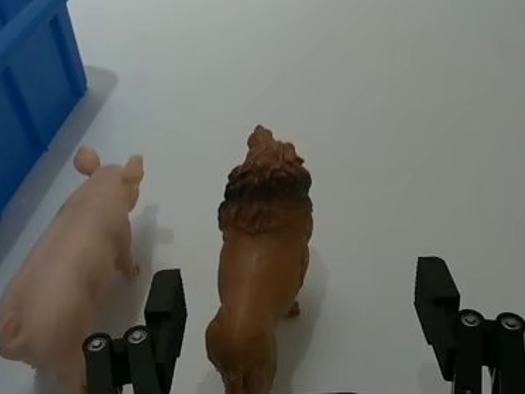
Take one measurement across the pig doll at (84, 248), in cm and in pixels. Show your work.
True size ≈ 8.2 cm
Edge pixels: (33, 368), (121, 164)
Size in the image = √((121 - 33)² + (368 - 164)²) = 222 px
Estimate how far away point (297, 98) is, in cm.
33.5
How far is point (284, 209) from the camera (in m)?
0.18
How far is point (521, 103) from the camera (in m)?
0.33
